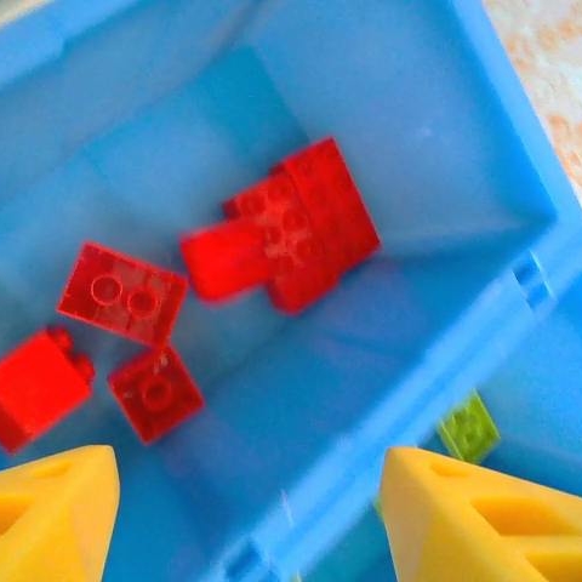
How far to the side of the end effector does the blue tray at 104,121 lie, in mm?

Approximately 61 millimetres to the left.

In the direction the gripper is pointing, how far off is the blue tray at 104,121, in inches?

5.6 inches or so.

